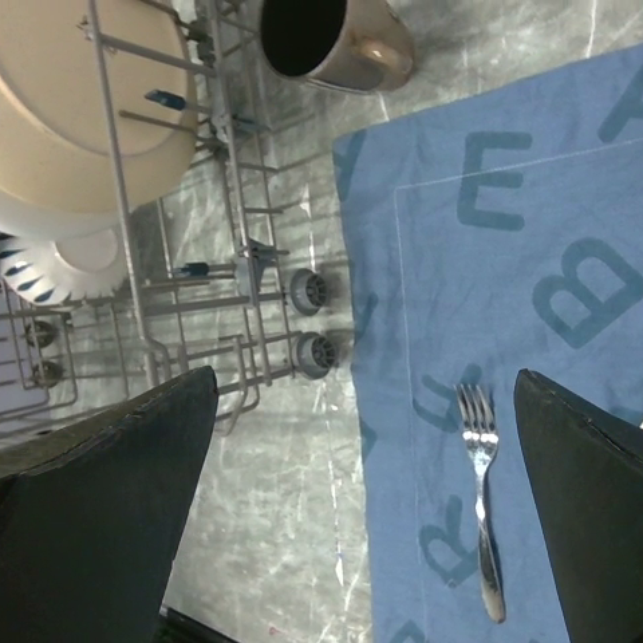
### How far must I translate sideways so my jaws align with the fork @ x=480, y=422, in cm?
6.8 centimeters to the right

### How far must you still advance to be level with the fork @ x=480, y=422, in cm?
about 8.4 centimeters

